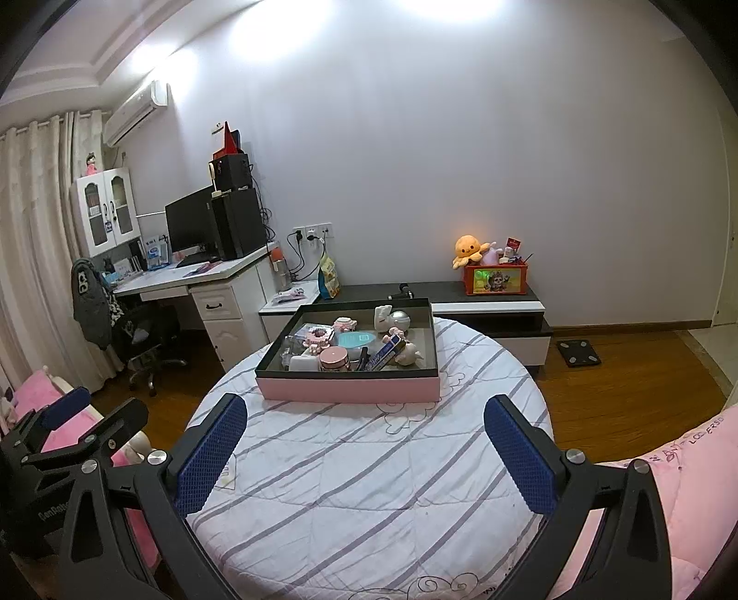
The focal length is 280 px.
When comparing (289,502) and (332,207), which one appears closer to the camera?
(289,502)

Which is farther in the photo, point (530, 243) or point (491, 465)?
point (530, 243)

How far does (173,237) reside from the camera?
1.615 metres

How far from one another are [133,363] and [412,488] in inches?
90.62

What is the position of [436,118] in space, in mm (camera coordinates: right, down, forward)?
(372, -1012, 1167)

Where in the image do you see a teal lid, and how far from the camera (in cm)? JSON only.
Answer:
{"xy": [355, 339], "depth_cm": 48.9}

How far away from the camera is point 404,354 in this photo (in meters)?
0.441

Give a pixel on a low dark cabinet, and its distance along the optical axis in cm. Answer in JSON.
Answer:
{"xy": [485, 301], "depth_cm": 127.9}

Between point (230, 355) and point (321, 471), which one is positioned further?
point (230, 355)

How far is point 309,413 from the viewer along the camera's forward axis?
1.301 ft

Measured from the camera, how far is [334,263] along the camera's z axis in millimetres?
1659

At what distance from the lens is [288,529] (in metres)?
0.230

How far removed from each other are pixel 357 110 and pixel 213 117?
98.7 cm

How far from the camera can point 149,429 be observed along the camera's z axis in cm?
125.4

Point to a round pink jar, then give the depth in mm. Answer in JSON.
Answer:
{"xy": [335, 359], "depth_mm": 419}

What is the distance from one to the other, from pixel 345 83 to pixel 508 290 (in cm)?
140.4

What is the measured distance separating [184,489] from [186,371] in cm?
214.6

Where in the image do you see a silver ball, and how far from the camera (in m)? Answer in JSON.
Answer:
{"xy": [399, 319], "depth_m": 0.531}

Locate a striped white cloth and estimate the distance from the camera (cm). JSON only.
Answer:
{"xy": [369, 485], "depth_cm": 27.8}

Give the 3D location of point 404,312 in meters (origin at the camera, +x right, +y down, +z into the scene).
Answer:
(0.083, -0.009, 0.573)

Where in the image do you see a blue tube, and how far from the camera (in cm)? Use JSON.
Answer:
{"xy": [386, 353], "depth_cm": 43.8}

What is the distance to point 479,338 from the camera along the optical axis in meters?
0.495

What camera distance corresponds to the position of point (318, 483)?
285 mm
